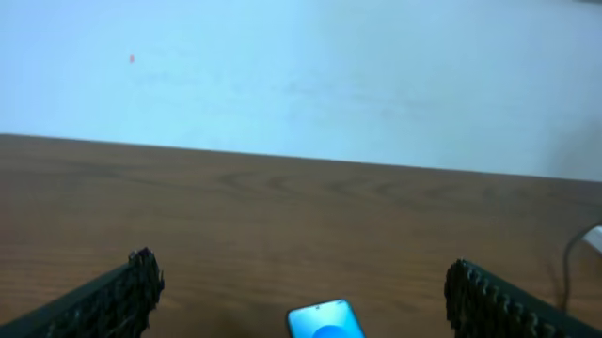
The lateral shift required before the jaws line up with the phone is 0.020m right.
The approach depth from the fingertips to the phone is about 0.157m.
